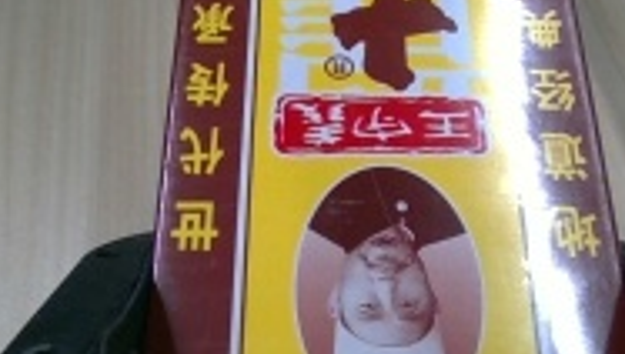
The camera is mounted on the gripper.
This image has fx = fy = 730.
(1) How much distance separates the camera from the spot at pixel (x=138, y=215)?
Solution: 0.187 metres.
(2) How much distance separates the camera from the spot at pixel (x=419, y=78)?
Solution: 0.094 metres.
(3) How much distance separates the camera from the spot at pixel (x=599, y=325)?
Solution: 0.078 metres.
(4) How much distance separates the camera from the spot at pixel (x=192, y=121)?
Solution: 0.090 metres.
(5) How much distance separates the camera from the spot at pixel (x=563, y=45)?
Solution: 0.098 metres.
